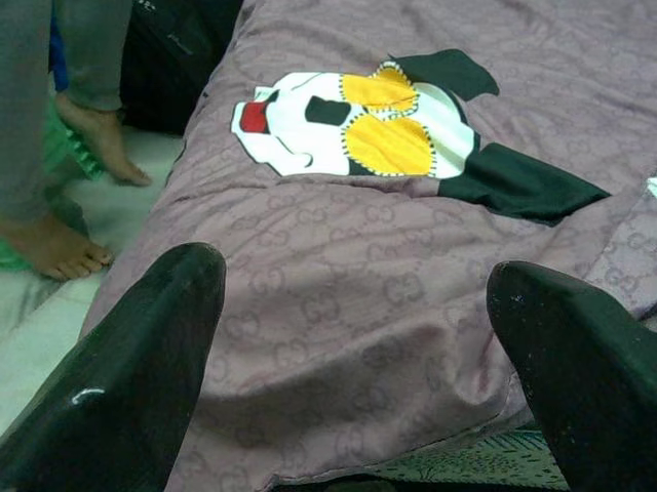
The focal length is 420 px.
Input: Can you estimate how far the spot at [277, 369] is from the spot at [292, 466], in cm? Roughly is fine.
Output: 6
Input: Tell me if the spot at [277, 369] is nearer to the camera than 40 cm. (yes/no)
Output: yes
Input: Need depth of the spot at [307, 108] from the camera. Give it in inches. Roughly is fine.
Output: 14
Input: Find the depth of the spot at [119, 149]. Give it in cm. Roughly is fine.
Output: 92
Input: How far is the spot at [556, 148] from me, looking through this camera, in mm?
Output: 301
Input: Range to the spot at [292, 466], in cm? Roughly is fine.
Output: 20
